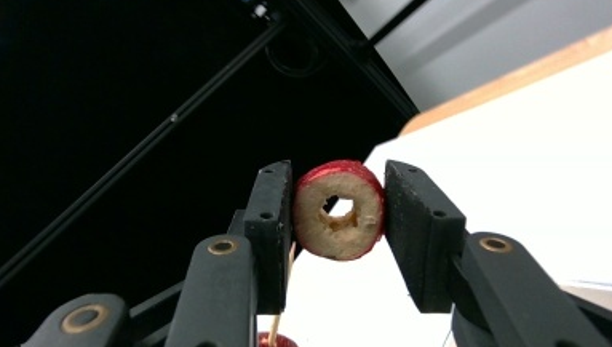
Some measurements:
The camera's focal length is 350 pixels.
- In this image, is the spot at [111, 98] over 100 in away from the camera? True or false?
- False
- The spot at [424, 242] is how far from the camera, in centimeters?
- The spot at [424, 242] lies at roughly 7.2 cm from the camera.
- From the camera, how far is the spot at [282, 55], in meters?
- The depth of the spot at [282, 55] is 1.434 m.
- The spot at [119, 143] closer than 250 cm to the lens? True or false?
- True
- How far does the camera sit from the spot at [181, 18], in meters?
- Along the camera's viewing axis, the spot at [181, 18] is 1.280 m out.
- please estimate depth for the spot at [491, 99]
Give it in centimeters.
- The spot at [491, 99] has a depth from the camera of 40.9 cm.
